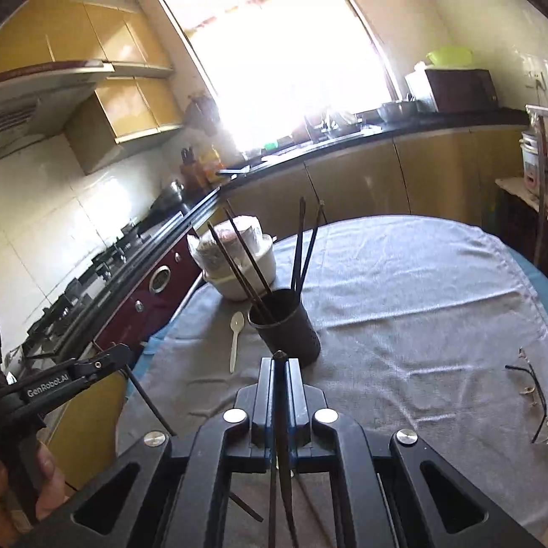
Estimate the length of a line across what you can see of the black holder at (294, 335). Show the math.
True size ≈ 12.5 cm
Edges: (264, 296), (312, 362)
Size in pixels = √((312 − 264)² + (362 − 296)²) = 82 px
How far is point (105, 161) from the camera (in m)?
1.00
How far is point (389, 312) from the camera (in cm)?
39.5
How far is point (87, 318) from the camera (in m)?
0.50
